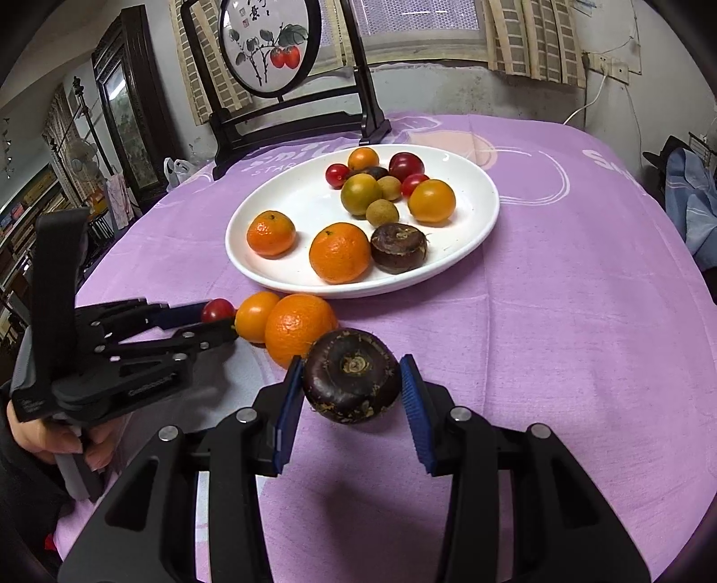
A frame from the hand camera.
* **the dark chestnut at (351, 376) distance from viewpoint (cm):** 10.7
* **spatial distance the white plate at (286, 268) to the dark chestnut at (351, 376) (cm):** 14.1
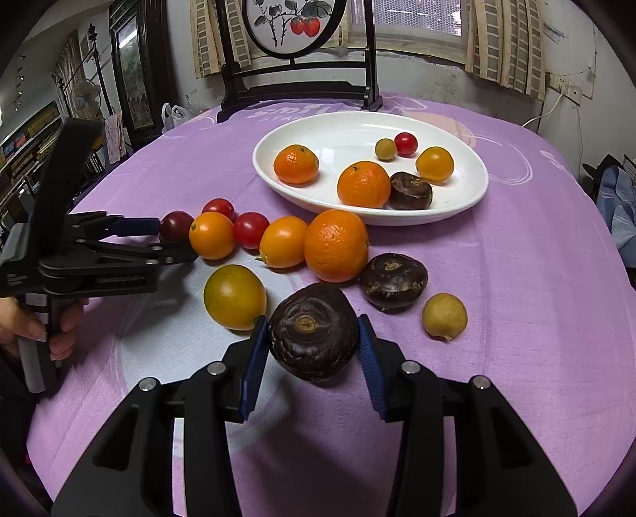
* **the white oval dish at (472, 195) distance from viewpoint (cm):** 17.8
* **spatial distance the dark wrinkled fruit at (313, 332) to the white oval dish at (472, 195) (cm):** 18.1
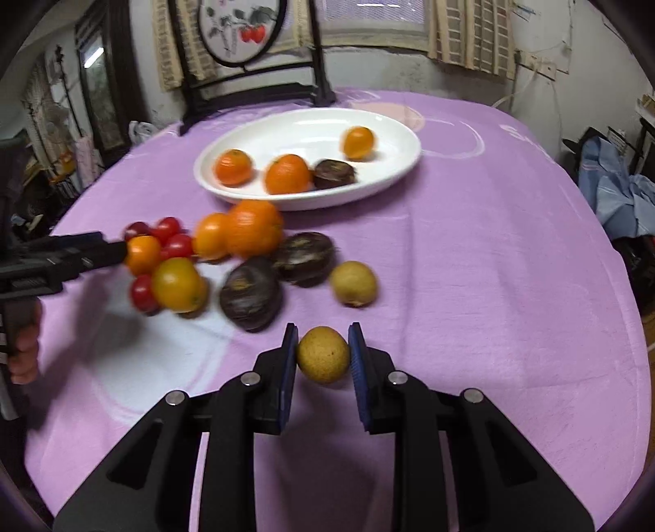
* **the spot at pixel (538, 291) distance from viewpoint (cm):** 13.6
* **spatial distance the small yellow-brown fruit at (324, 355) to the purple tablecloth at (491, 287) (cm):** 12.6
